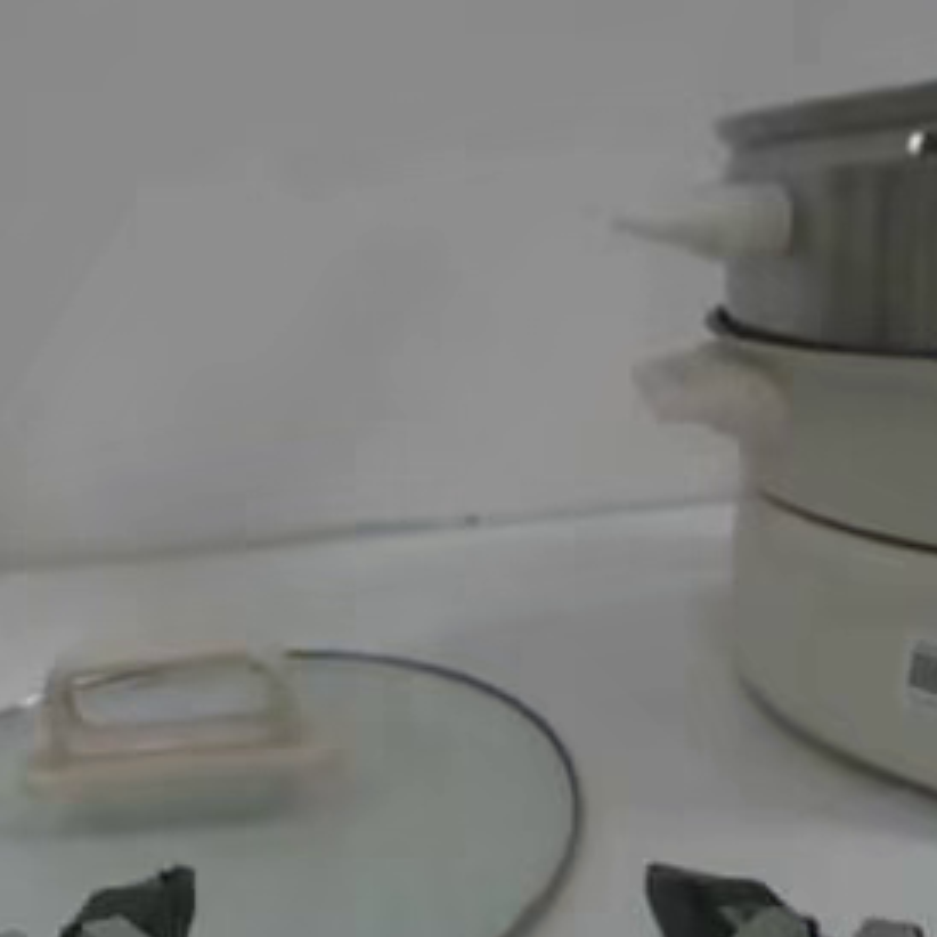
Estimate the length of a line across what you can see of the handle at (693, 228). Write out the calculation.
Physical size ≈ 5.2 cm
Endpoints: (636, 236), (795, 214)
Apparent size = √((795 − 636)² + (236 − 214)²) = 161 px
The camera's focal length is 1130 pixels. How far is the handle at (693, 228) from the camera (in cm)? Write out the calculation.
Distance = focal length × physical size ÷ apparent size = 1130 × 5.2 ÷ 161 = 36.5 cm
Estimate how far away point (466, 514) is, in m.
0.738
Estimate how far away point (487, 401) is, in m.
0.711
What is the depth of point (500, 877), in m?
0.363
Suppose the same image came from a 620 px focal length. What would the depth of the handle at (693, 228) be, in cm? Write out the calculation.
Distance = focal length × physical size ÷ apparent size = 620 × 5.2 ÷ 161 = 20.0 cm
